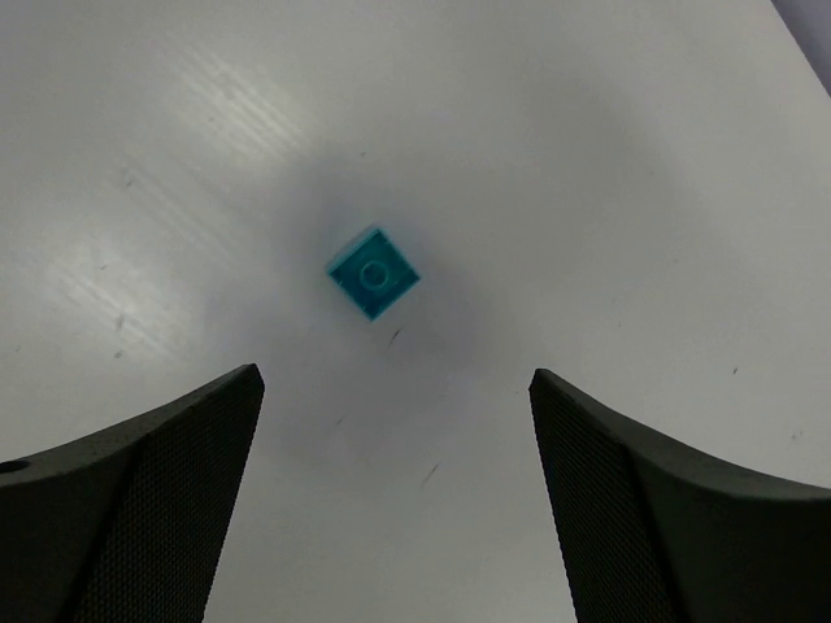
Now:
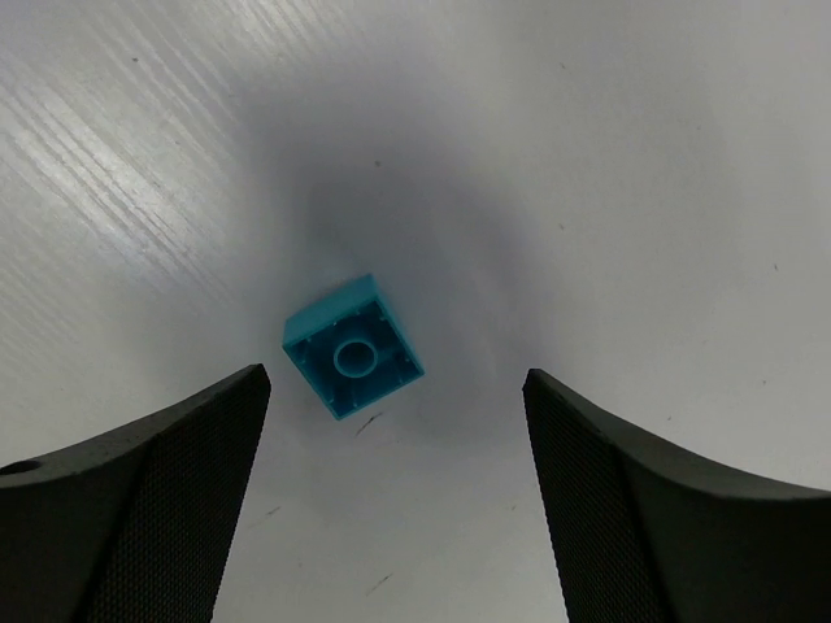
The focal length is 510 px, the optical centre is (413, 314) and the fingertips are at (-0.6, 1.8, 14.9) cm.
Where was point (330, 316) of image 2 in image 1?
[352, 252]
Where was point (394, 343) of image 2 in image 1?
[397, 261]
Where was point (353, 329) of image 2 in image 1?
[369, 254]
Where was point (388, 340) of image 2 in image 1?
[395, 261]
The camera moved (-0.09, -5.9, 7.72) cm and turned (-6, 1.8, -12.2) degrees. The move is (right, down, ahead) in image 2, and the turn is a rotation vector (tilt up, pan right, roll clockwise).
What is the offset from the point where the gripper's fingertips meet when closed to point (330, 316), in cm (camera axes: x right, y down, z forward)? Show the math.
Same point in image 1: (352, 252)
Lens distortion: small
Corrected for the turn = (352, 252) rotated by (6, -1.8, 12.2) degrees = (355, 183)
Shift in y = 183 - 316 = -133 px
Pixels from centre = 183 - 314 = -131 px
Depth = (focal length * move down - pixels from centre * move ahead) / shift = (510 * (-5.9) - (-131) * 7.72) / (-133) = (-3009 - (-1011.32)) / (-133) = -1997.68 / (-133) = 15.0 cm
Right of the camera = (x - centre x) * depth / focal length = (330 - 413) * 15.0 / 510 = -2.4 cm
Down from the camera = (y - centre y) * depth / focal length = (316 - 314) * 15.0 / 510 = 0.1 cm
Offset = (right, down, depth) - fingertips = (-2.4, 0.1, 15.0) - (-0.6, 1.8, 14.9) = (-1.8, -1.7, 0.1) cm
Between the fingers? maybe
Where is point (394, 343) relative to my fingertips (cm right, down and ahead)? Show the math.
Same point in image 1: (397, 261)
Lens distortion: small
Corrected for the turn = (397, 261) rotated by (6, -1.8, 12.2) degrees = (398, 203)
Shift in y = 203 - 343 = -140 px
Pixels from centre = 203 - 314 = -111 px
Depth = (focal length * move down - pixels from centre * move ahead) / shift = (510 * (-5.9) - (-111) * 7.72) / (-140) = (-3009 - (-856.92)) / (-140) = -2152.08 / (-140) = 15.4 cm
Right of the camera = (x - centre x) * depth / focal length = (394 - 413) * 15.4 / 510 = -0.6 cm
Down from the camera = (y - centre y) * depth / focal length = (343 - 314) * 15.4 / 510 = 0.9 cm
Offset = (right, down, depth) - fingertips = (-0.6, 0.9, 15.4) - (-0.6, 1.8, 14.9) = (0.0, -0.9, 0.5) cm
Between the fingers? maybe
